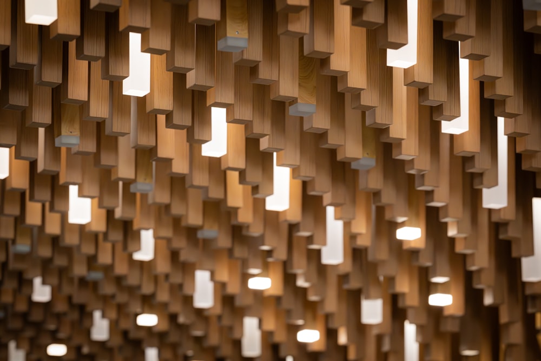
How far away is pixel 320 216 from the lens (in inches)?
181

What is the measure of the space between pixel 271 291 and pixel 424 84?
7.80 ft

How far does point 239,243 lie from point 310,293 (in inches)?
23.4

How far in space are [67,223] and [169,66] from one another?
2.02 metres

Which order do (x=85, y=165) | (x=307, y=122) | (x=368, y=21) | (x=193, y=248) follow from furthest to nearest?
(x=193, y=248) > (x=85, y=165) > (x=307, y=122) > (x=368, y=21)

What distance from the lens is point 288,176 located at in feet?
14.4

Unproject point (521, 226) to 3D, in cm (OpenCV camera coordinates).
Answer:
(113, 21, 440)

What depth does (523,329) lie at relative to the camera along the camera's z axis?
5.14 meters

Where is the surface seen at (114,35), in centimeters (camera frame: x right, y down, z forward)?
(-51, -47, 319)

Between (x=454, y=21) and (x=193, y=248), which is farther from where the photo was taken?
(x=193, y=248)

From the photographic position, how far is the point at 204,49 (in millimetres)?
3211

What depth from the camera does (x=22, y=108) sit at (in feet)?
11.1

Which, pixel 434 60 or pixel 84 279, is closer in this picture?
pixel 434 60

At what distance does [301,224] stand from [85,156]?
1.06 m

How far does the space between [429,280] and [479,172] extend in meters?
1.24

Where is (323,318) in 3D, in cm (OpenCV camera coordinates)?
(32, 82, 577)

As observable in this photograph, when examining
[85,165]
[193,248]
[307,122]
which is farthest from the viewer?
[193,248]

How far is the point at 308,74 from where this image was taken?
3383 millimetres

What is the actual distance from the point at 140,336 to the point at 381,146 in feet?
9.12

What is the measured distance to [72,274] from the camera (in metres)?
5.40

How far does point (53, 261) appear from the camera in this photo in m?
5.32

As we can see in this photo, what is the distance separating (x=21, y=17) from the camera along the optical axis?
3.18 meters
